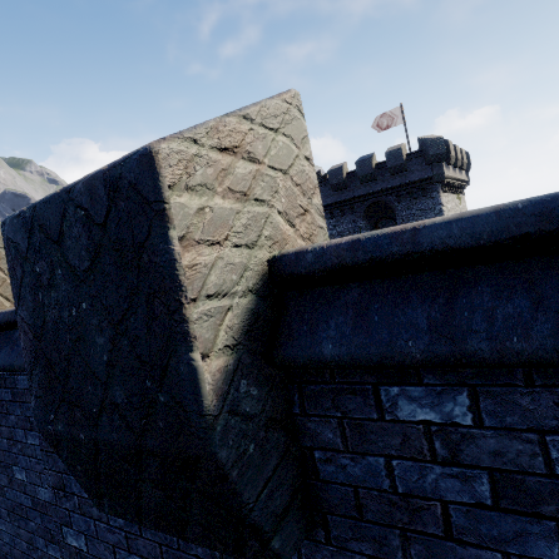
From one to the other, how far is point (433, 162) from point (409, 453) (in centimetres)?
2997

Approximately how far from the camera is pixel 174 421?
62.6 inches

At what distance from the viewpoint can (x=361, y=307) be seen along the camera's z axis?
1.65 m

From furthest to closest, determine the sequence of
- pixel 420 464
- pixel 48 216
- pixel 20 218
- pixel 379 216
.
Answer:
pixel 379 216
pixel 20 218
pixel 48 216
pixel 420 464

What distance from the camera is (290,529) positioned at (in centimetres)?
180

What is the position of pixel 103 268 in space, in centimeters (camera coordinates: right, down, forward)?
(-74, -5, 173)

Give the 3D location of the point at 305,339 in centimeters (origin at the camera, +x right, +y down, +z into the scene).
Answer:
(12, 25, 175)

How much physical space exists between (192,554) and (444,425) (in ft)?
6.13

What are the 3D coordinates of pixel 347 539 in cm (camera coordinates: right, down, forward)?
(31, 114, 186)

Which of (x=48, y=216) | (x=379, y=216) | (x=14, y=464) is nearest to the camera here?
(x=48, y=216)

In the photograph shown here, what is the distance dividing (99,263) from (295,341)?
901 mm

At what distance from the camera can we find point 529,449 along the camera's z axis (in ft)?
4.46

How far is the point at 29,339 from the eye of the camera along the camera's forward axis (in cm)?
221

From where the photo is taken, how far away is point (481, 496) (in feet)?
4.86

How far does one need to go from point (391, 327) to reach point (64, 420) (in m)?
1.68

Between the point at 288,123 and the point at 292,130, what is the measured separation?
0.05 metres

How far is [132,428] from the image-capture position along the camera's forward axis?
1762mm

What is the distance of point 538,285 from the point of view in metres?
1.28

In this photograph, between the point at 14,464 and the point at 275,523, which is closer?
the point at 275,523

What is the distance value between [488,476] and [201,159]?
5.31ft

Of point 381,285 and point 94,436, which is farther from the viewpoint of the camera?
point 94,436

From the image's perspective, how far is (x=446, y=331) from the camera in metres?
1.39

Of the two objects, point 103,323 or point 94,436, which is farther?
point 94,436
